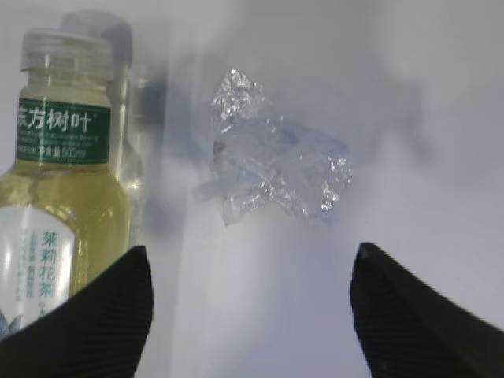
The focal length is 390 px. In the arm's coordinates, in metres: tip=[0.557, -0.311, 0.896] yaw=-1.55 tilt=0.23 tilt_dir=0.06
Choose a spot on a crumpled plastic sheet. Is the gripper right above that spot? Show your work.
Crumpled plastic sheet: pixel (276, 165)
Where the gripper would land: (248, 191)
Error right in the picture ≈ 0.015 m
Error up in the picture ≈ 0.012 m
Picture right, in the arm's axes = (cos(yaw), sin(yaw)) = (cos(-1.55), sin(-1.55)) = (0.021, -1.000)
Picture up, in the arm's axes = (-sin(yaw), cos(yaw)) = (1.000, 0.021)
Move = error right · picture right + error up · picture up = 0.015 · (0.021, -1.000) + 0.012 · (1.000, 0.021) = (0.012, -0.015) m
Goal = tip + move = (0.557, -0.311) + (0.012, -0.015) = (0.569, -0.326) m
Distance to move = √(0.012² + (-0.015)²) = 0.019 m
Lined up (within 0.02 m)? 0.019 < 0.02, so yes
